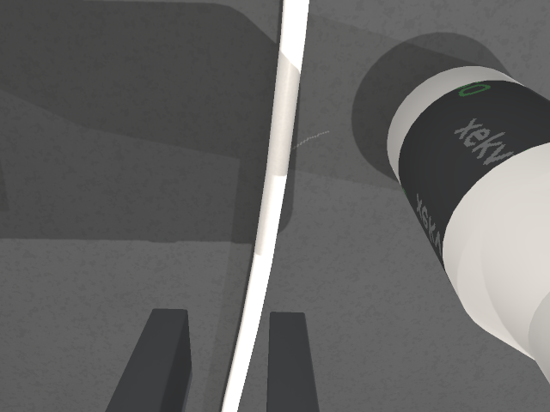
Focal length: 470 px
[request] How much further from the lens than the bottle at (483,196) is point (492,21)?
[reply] 40 mm.
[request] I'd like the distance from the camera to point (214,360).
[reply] 191 mm.
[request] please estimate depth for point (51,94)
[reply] 136 mm.
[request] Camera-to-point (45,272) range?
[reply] 168 mm.
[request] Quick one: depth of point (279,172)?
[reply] 141 mm.
